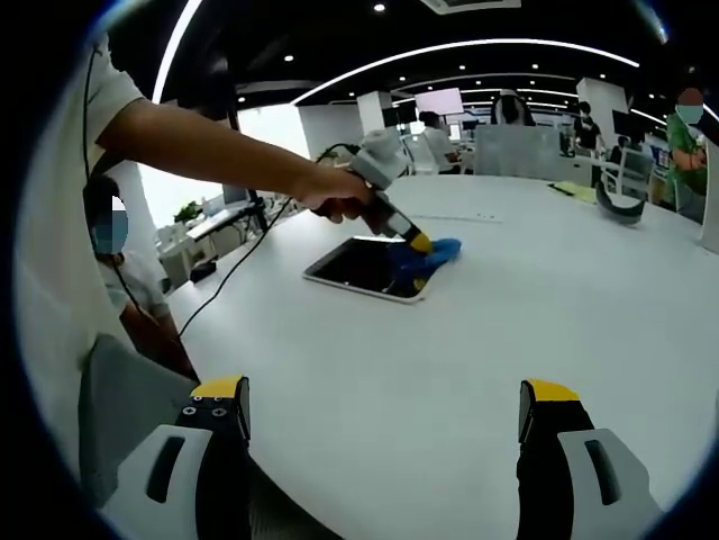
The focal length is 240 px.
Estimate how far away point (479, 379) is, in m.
0.183
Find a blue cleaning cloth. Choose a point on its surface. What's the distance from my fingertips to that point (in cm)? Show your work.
Where the fingertips would meet: pixel (392, 371), depth ≈ 12.8 cm
Blue cleaning cloth: pixel (410, 264), depth ≈ 35.3 cm
Ahead = object depth − fingertip depth = 35.3 − 12.8 = 22.5 cm
Right of the fingertips ≈ 4.5 cm
Down from the fingertips ≈ -7.0 cm
Total distance = √(ahead² + right² + down²) = √(22.5² + 4.5² + (-7.0)²) = 24.0 cm
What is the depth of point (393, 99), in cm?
525.2
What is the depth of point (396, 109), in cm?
329.9
